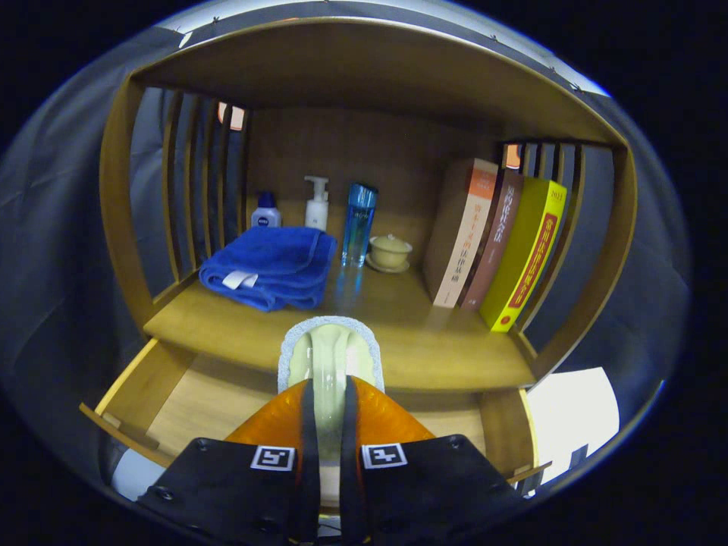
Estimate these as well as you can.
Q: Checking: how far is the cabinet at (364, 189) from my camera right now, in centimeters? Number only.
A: 43.8
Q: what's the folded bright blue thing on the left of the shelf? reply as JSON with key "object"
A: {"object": "towel"}
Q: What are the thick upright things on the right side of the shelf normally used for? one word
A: reading
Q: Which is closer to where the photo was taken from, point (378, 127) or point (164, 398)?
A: point (164, 398)
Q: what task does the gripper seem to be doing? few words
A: handling a pale green brush
